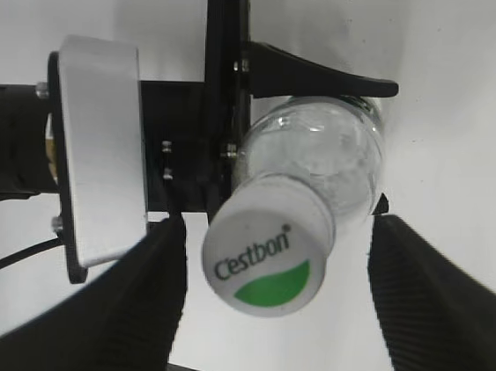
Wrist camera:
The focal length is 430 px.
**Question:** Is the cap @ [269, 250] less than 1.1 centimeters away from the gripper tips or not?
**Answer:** no

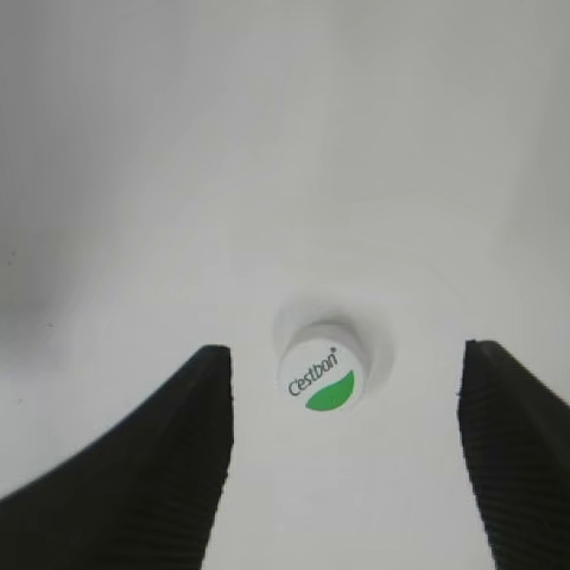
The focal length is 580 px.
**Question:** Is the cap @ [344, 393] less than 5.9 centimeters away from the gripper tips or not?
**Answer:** no

